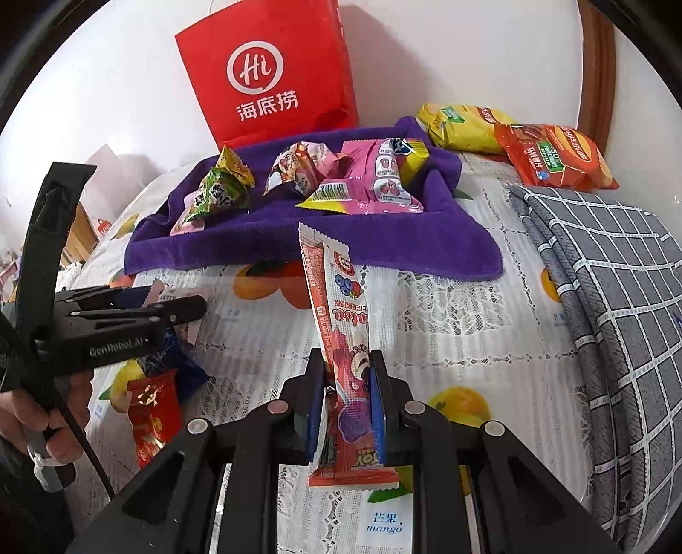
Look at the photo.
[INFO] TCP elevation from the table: 2 centimetres
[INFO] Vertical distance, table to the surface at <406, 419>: 6 centimetres
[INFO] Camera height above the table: 14 centimetres
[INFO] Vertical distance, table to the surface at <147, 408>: 4 centimetres
